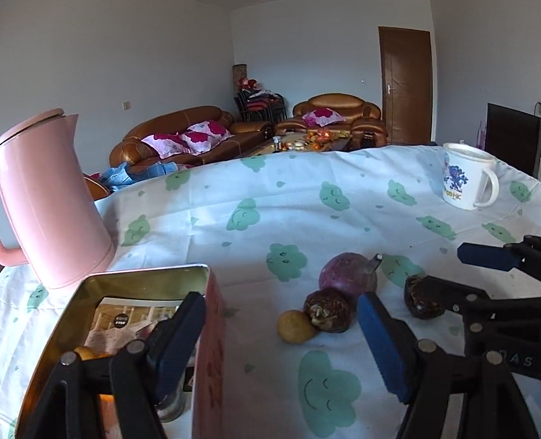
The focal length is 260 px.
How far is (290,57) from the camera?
3.72 m

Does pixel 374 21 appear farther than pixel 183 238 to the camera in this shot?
Yes

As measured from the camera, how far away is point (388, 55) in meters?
3.17

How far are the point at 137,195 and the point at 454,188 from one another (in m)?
0.53

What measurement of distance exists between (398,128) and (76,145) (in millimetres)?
4501

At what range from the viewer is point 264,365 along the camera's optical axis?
168mm

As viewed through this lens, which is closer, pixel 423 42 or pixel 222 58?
pixel 423 42

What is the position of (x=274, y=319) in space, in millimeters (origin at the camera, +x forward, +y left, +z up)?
(207, -3, -86)

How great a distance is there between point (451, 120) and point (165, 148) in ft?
12.28

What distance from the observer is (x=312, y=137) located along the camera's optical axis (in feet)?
6.81

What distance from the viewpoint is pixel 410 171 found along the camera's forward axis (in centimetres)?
41.2

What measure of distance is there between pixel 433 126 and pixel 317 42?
2.40 m

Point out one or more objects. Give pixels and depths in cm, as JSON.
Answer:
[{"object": "dark brown fruit", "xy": [327, 311], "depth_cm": 17.2}, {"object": "small yellow fruit", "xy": [294, 325], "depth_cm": 17.7}, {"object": "tin", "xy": [143, 274], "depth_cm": 21.4}, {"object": "round purple fruit", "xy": [348, 278], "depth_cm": 18.7}]

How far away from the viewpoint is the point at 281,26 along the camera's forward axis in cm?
347.9

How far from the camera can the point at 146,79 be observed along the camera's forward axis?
97.03 inches

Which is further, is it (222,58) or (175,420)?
(222,58)

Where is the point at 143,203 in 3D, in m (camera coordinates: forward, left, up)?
(0.382, 0.209, 0.027)

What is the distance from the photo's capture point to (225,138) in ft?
9.68
